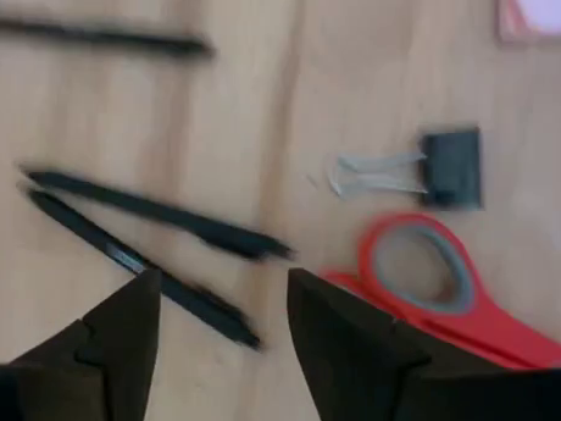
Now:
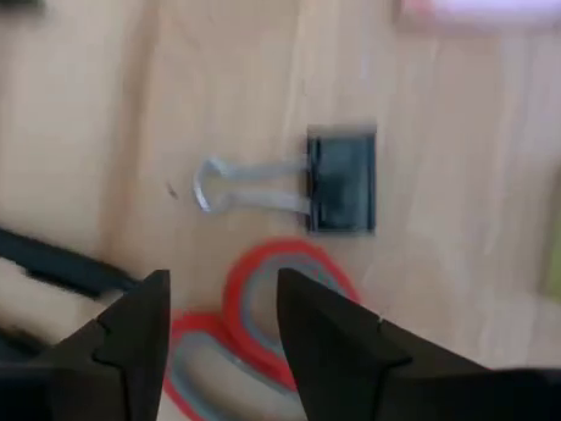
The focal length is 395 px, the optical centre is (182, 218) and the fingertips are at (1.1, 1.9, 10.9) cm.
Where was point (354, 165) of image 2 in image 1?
[462, 155]
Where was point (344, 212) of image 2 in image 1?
[455, 191]
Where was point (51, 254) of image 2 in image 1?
[224, 226]
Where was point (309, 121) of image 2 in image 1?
[422, 125]
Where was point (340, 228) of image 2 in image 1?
[452, 203]
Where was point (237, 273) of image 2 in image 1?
[367, 239]
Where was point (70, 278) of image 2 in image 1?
[235, 245]
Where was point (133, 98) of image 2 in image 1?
[280, 114]
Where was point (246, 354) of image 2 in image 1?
[376, 301]
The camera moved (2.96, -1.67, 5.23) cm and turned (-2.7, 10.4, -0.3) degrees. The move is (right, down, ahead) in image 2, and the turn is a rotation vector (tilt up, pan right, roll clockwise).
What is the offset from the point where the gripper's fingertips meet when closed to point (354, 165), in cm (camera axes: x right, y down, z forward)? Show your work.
Same point in image 1: (462, 155)
Lens distortion: small
Corrected for the turn = (462, 155) rotated by (2.7, -10.4, 0.3) degrees = (368, 144)
Shift in y = 144 − 165 = -21 px
Pixels from centre = 144 − 218 = -74 px
Depth = (focal length × move down − pixels from centre × move ahead) / shift = (395 × (-1.67) − (-74) × 5.23) / (-21) = (-659.65 − (-387.02)) / (-21) = -272.63 / (-21) = 13.0 cm
Right of the camera = (x − centre x) × depth / focal length = (354 − 182) × 13.0 / 395 = 5.7 cm
Down from the camera = (y − centre y) × depth / focal length = (165 − 218) × 13.0 / 395 = -1.7 cm
From the fingertips = (right, down, depth) − fingertips = (5.7, -1.7, 13.0) − (1.1, 1.9, 10.9) = (4.6, -3.6, 2.1) cm
Between the fingers? no
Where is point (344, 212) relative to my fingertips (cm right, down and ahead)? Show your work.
Same point in image 1: (455, 191)
Lens distortion: small
Corrected for the turn = (455, 191) rotated by (2.7, -10.4, 0.3) degrees = (361, 177)
Shift in y = 177 − 212 = -35 px
Pixels from centre = 177 − 218 = -41 px
Depth = (focal length × move down − pixels from centre × move ahead) / shift = (395 × (-1.67) − (-41) × 5.23) / (-35) = (-659.65 − (-214.43)) / (-35) = -445.22 / (-35) = 12.7 cm
Right of the camera = (x − centre x) × depth / focal length = (344 − 182) × 12.7 / 395 = 5.2 cm
Down from the camera = (y − centre y) × depth / focal length = (212 − 218) × 12.7 / 395 = -0.2 cm
From the fingertips = (right, down, depth) − fingertips = (5.2, -0.2, 12.7) − (1.1, 1.9, 10.9) = (4.1, -2.1, 1.8) cm
Between the fingers? no
